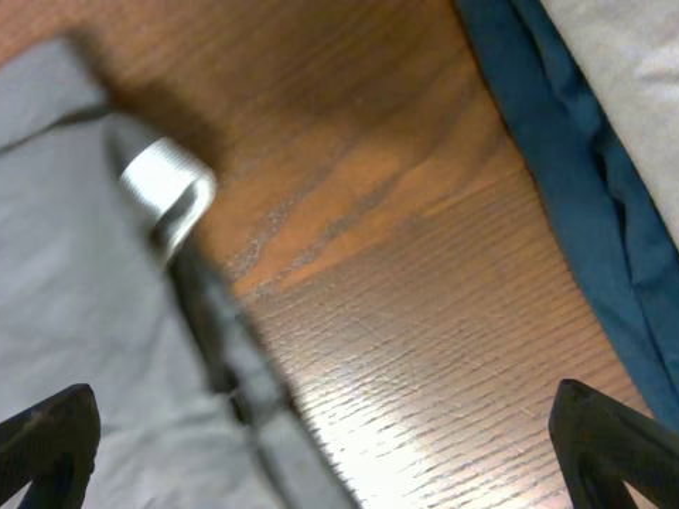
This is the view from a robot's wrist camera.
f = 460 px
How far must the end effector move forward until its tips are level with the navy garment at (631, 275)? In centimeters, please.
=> approx. 10.1 centimeters
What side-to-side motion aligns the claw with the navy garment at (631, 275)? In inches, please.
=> right 5.2 inches
